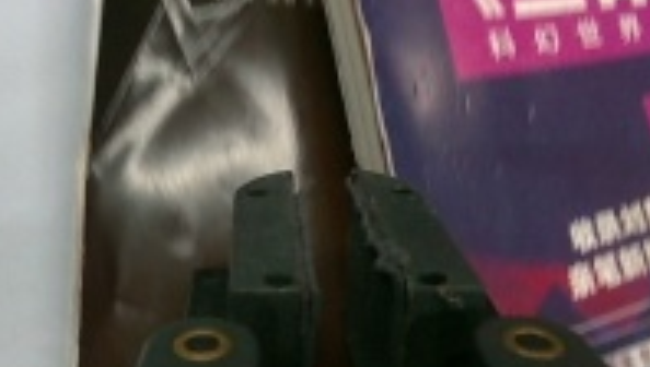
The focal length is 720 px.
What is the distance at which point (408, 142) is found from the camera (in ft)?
0.387

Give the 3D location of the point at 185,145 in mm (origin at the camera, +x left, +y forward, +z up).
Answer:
(24, 118, 6)

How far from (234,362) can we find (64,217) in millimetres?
65

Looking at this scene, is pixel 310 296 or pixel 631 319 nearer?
pixel 310 296

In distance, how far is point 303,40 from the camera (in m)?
0.135

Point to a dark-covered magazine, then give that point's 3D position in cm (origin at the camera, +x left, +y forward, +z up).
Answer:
(185, 165), at (2.3, 11.7, 0.3)

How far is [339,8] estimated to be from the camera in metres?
0.126

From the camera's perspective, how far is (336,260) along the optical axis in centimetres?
10.5

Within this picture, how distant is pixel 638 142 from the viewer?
0.130 metres

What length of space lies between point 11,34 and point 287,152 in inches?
2.28

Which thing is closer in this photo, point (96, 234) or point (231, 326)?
point (231, 326)

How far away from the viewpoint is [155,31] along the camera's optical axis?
123mm

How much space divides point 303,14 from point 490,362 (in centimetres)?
8.7

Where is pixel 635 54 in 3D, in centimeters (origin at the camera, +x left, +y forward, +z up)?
(-5.7, 13.7, 2.4)

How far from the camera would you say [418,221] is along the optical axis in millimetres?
88

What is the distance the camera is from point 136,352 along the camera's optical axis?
104 millimetres

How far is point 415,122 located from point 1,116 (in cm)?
7.3

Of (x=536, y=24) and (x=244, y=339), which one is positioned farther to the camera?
(x=536, y=24)
